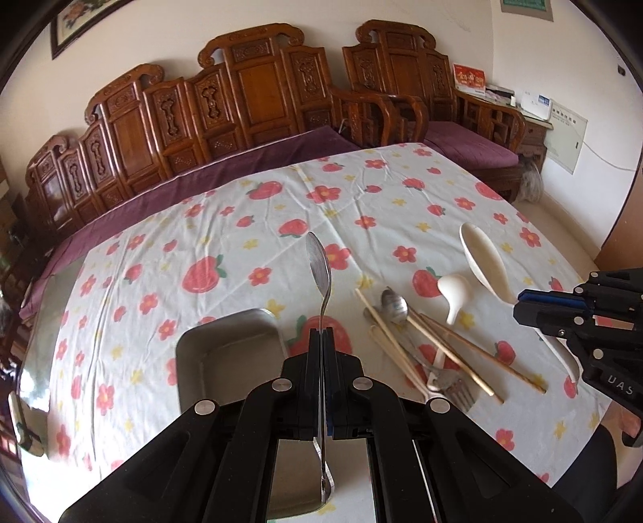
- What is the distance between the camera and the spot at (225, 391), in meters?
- Its depth is about 0.25 meters.
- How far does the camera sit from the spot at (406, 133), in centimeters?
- About 79 centimeters.
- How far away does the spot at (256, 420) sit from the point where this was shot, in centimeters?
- It's roughly 6 centimeters from the lens.
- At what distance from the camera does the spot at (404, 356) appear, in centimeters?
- It's about 25 centimeters away.
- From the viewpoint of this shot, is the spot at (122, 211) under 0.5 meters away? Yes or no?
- no
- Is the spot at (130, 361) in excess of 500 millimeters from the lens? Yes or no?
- no
